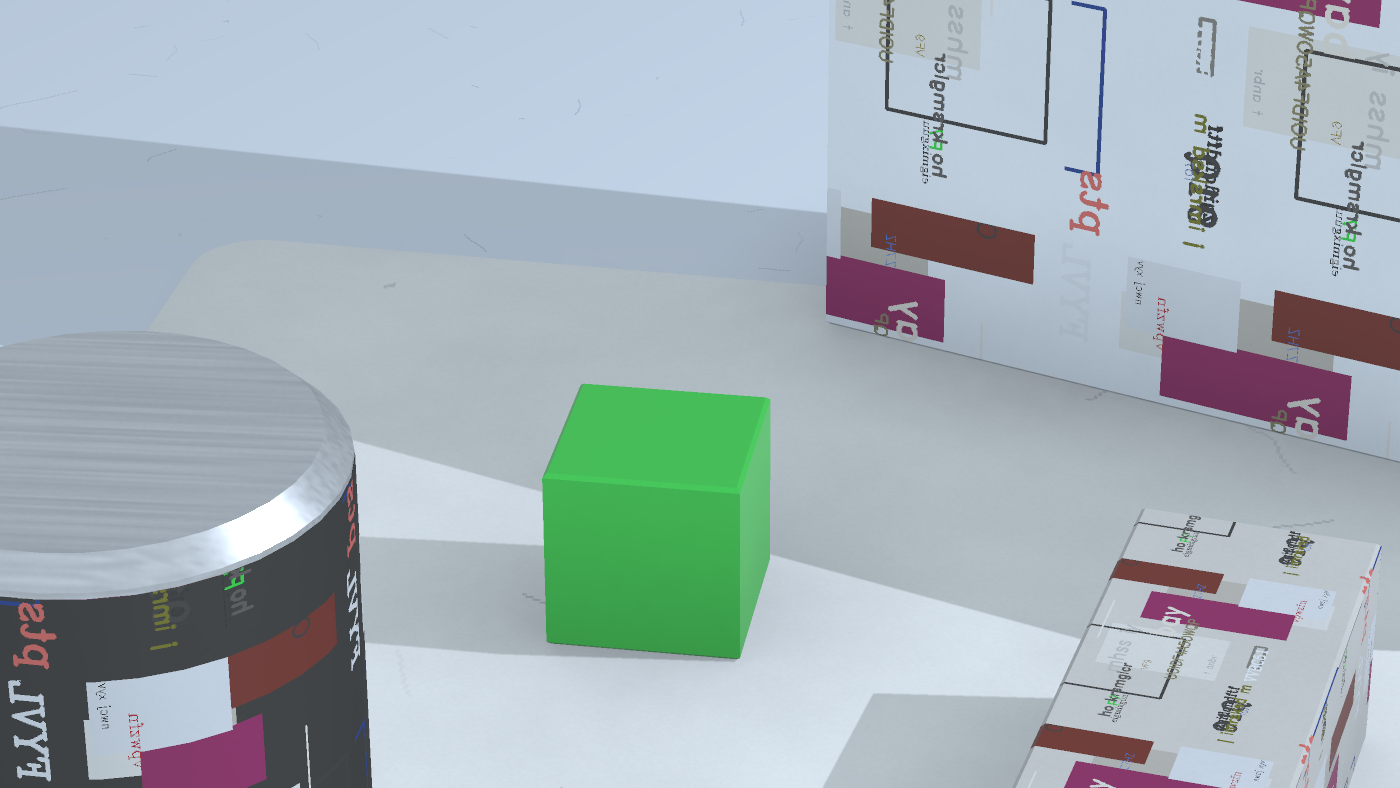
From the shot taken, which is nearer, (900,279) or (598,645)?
(598,645)

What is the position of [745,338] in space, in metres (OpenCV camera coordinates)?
(0.009, -0.012, 0.854)

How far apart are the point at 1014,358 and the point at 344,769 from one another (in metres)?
0.272

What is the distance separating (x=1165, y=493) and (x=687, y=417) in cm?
10.4

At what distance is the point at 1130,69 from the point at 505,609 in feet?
0.531

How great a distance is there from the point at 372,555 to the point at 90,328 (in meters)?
0.115

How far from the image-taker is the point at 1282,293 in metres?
0.802

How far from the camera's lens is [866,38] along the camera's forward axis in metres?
0.825

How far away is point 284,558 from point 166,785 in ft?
0.119

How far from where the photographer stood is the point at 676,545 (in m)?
0.734

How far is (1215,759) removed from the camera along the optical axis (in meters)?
0.642

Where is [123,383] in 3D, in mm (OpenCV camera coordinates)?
(-85, -2, 605)

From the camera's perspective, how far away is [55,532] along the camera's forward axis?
0.566 m

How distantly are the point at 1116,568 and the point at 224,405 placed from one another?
0.171 meters

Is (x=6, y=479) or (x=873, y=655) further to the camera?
(x=873, y=655)

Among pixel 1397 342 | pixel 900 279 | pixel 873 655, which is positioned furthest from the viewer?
pixel 900 279

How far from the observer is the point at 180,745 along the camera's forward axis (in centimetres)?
57.5

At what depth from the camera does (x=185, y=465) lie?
58.3cm

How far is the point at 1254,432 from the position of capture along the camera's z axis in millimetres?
818

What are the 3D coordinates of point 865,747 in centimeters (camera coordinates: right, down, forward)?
(2.9, 6.2, 71.8)

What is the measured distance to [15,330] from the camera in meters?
0.860

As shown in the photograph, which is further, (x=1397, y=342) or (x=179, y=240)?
(x=179, y=240)

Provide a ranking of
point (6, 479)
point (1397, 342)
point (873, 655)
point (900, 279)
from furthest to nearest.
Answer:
point (900, 279), point (1397, 342), point (873, 655), point (6, 479)
